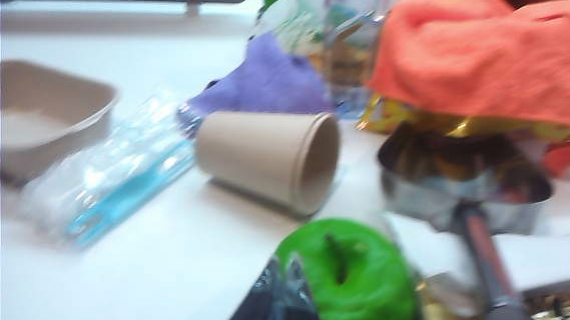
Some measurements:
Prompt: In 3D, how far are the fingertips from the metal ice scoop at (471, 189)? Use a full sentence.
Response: The metal ice scoop at (471, 189) sits 24.7 cm from the gripper's fingertips.

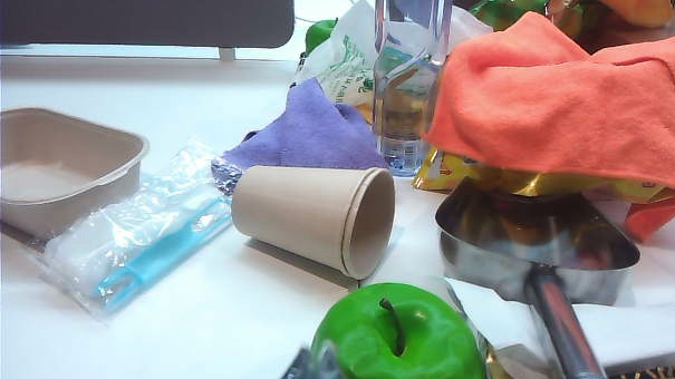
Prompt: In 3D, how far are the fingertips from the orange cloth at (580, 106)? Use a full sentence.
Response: The orange cloth at (580, 106) sits 30.2 cm from the gripper's fingertips.

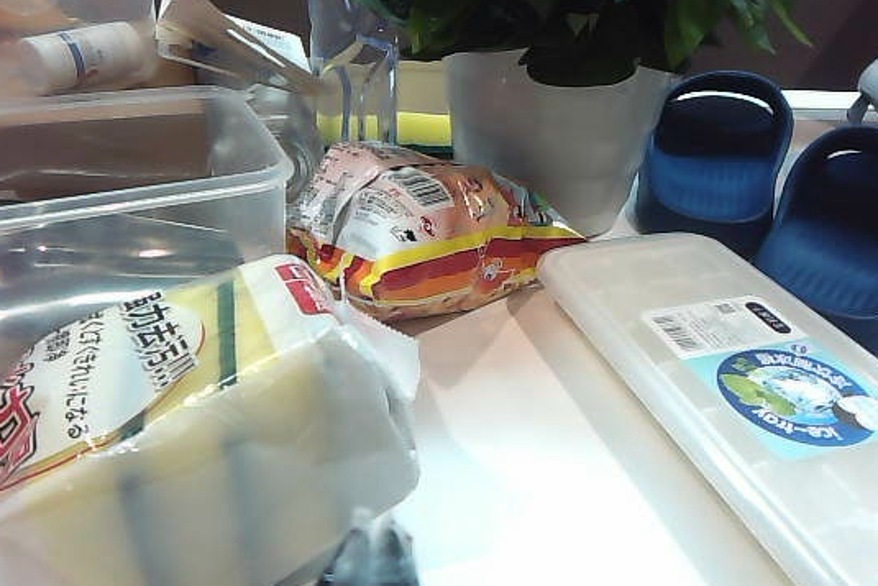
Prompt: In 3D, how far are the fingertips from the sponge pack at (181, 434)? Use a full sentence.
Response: The sponge pack at (181, 434) sits 11.9 cm from the gripper's fingertips.

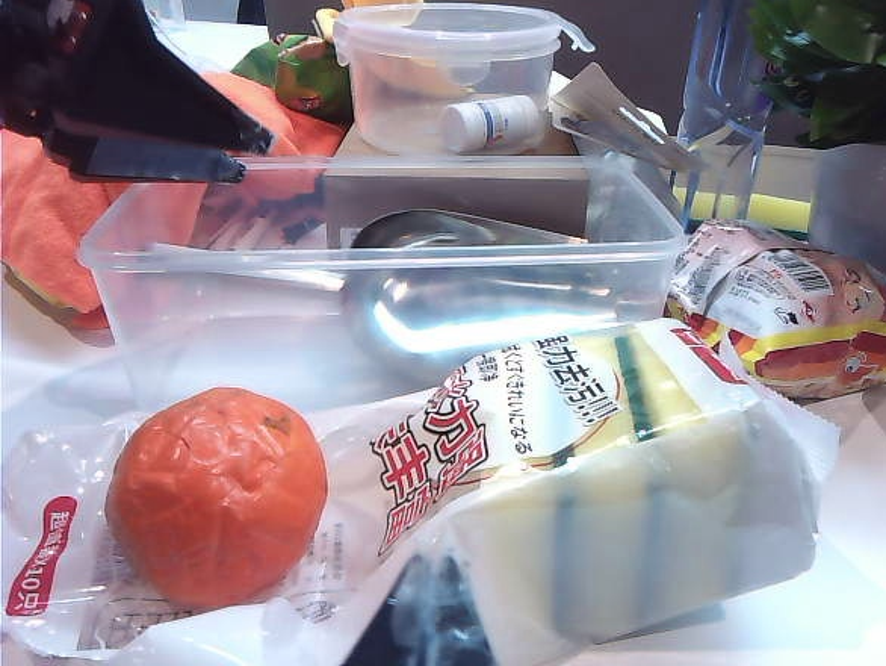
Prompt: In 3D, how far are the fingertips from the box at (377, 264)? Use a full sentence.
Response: The box at (377, 264) sits 21.9 cm from the gripper's fingertips.

